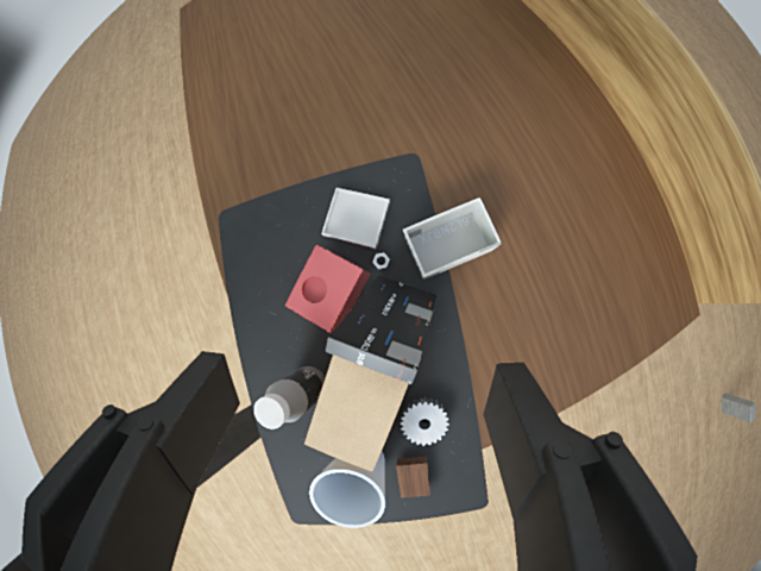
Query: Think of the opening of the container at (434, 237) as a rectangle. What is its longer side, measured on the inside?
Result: About 8.0 cm
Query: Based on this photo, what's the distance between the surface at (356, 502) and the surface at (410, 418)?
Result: About 11.7 cm
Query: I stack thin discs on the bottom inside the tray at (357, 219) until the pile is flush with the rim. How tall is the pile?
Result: About 0.8 cm
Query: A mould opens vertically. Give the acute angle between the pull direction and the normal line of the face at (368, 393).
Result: About 0 degrees
